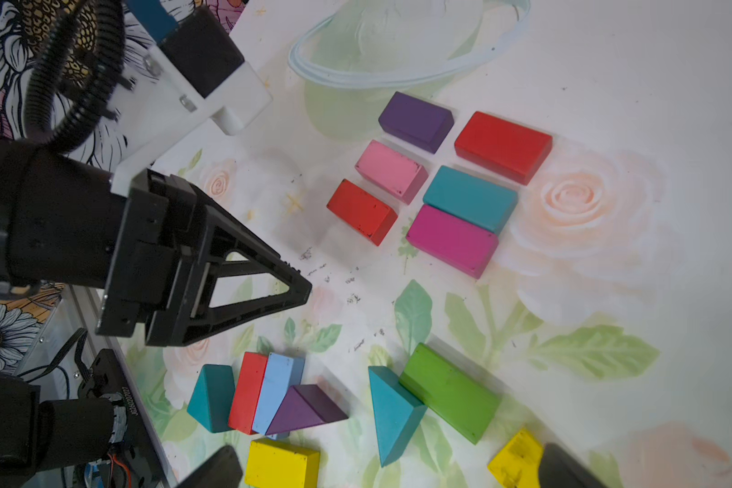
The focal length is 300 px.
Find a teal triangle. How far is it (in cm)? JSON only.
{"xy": [394, 414], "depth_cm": 18.8}
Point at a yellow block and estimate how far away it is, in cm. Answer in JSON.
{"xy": [518, 471], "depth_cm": 16.6}
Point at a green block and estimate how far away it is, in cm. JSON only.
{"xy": [450, 390], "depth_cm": 19.1}
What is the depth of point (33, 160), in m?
0.14
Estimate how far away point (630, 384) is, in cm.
16.5
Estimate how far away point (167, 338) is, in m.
0.16
